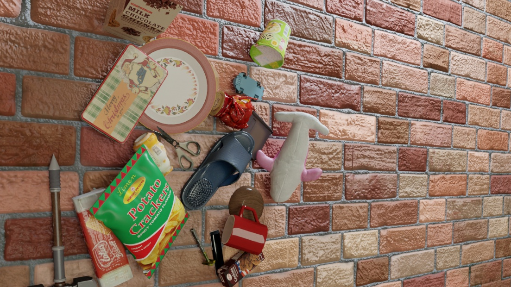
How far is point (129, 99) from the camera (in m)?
0.933
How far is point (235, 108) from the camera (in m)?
1.058
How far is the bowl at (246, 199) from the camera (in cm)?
118.5
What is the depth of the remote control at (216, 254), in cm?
114.7
